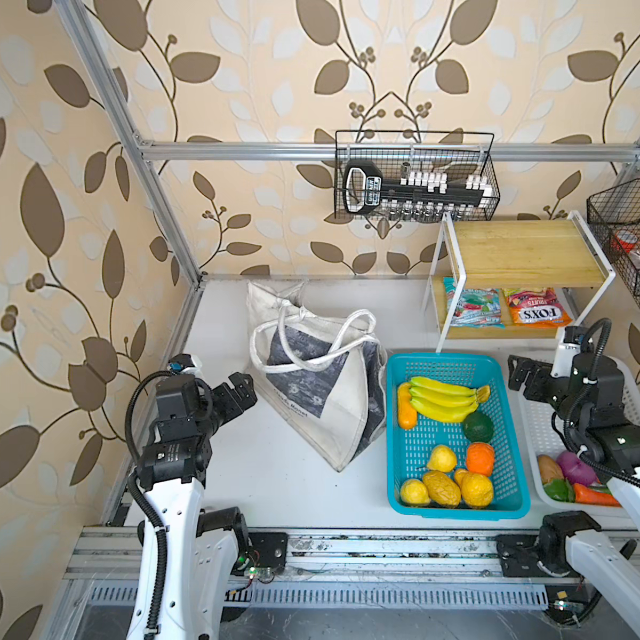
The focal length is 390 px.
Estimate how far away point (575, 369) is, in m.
0.57
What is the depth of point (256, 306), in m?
0.83
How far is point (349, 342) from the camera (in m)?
0.78
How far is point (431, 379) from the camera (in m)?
0.95
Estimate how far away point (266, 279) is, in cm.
123.6
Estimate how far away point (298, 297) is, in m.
0.85
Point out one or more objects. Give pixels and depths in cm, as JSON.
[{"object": "red green candy bag", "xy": [477, 308], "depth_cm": 90.5}, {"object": "yellow round lemon", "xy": [477, 488], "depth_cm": 77.5}, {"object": "green banana bunch", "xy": [434, 399], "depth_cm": 91.6}, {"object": "small yellow lemon", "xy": [413, 492], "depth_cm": 78.1}, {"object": "green avocado", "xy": [478, 426], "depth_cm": 85.4}, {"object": "white wooden shelf rack", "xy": [486, 253], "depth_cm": 81.8}]
